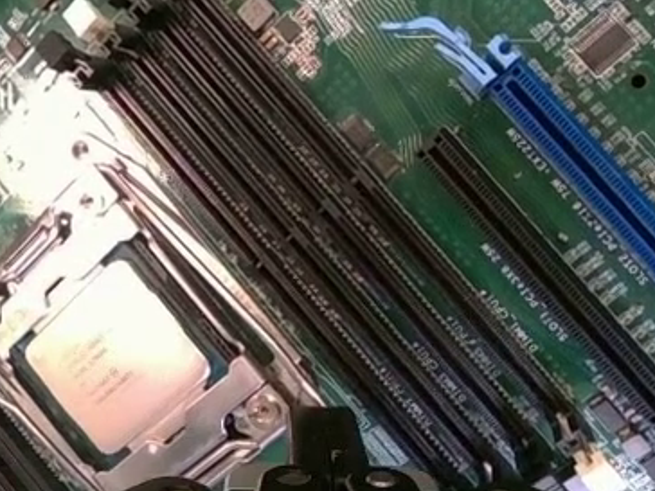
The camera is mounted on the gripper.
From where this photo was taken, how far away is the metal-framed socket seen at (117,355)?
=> 178 millimetres
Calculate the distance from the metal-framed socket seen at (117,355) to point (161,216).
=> 38 millimetres
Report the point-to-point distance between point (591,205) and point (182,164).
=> 94 millimetres
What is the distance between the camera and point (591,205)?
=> 159 millimetres
